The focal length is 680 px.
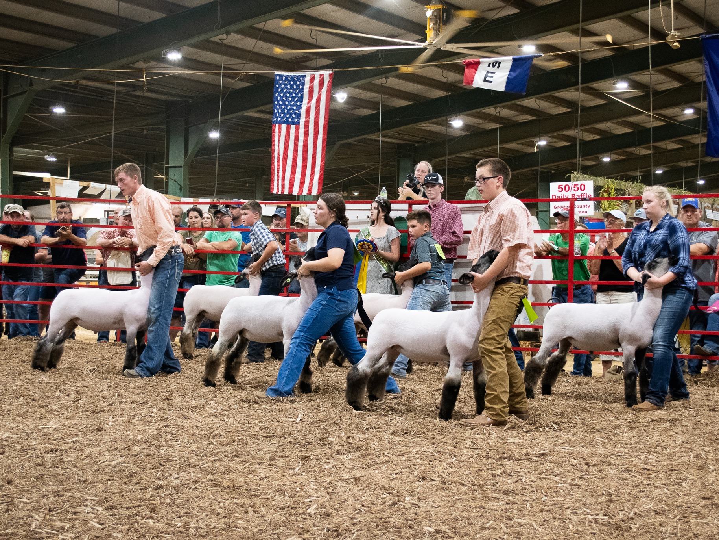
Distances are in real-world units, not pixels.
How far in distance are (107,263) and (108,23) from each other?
540cm

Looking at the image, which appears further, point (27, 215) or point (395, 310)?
point (27, 215)

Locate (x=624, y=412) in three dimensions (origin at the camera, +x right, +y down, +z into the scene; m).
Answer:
(2.12, 1.14, 5.41)

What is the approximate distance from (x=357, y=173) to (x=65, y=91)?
39.1 ft

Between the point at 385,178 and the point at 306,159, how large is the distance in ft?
53.7

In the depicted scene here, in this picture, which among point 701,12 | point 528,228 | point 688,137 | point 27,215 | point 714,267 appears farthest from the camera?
point 688,137

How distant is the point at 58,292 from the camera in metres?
9.54

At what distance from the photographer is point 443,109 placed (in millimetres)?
17327

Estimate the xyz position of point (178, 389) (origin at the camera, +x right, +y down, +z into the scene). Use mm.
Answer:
(-1610, 1063, 6033)

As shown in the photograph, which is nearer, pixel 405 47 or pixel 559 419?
pixel 559 419

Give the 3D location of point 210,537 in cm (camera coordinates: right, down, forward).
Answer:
(-62, 110, 280)

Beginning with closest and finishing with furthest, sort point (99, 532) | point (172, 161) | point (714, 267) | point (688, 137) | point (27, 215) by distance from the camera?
point (99, 532) < point (714, 267) < point (27, 215) < point (172, 161) < point (688, 137)

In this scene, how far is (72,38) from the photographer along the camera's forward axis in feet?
45.2

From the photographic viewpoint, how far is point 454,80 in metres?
16.4

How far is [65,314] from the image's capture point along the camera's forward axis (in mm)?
6864

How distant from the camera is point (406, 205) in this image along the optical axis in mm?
8987

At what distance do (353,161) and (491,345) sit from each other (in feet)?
66.7

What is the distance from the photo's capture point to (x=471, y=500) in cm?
325

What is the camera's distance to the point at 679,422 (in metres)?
5.01

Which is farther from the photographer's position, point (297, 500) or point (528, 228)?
point (528, 228)

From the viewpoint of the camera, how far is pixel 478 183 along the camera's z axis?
4.94 m

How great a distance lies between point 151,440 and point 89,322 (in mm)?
3015

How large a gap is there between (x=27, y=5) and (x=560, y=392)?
1143 centimetres
